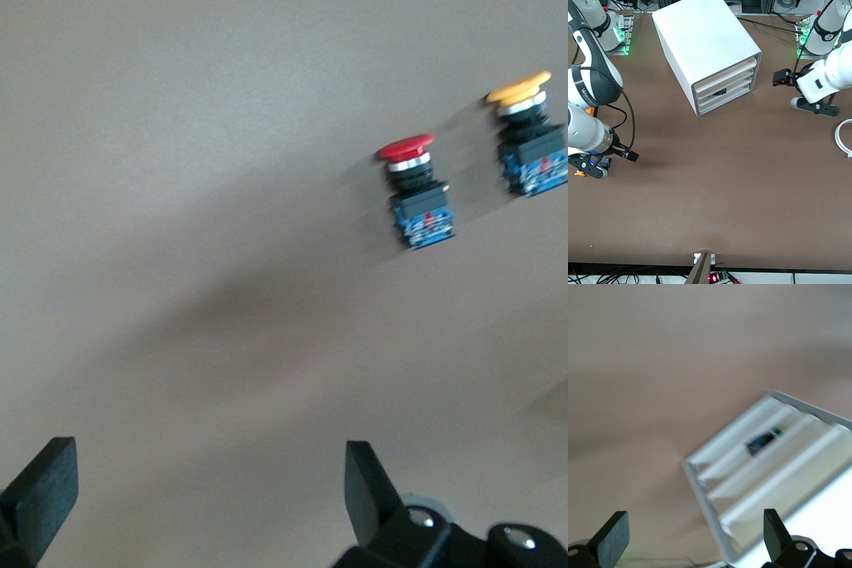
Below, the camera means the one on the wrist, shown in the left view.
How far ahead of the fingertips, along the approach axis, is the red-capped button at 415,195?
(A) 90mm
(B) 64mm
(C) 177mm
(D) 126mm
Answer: (C) 177mm
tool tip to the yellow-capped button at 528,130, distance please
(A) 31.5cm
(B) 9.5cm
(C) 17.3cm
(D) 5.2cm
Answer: (A) 31.5cm
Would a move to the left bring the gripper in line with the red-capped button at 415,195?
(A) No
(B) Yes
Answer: (A) No
